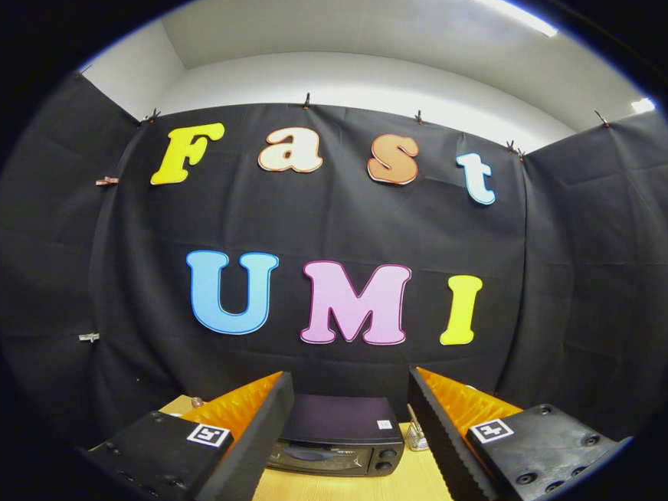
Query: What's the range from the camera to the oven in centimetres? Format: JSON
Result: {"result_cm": 35.8}
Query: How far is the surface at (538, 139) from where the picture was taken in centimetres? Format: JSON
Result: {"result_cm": 131.6}
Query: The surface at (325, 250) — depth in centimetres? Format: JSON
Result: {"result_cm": 86.7}
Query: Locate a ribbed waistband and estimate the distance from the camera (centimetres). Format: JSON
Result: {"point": null, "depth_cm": null}
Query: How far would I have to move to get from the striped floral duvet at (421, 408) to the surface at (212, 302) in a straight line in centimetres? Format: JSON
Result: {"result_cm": null}
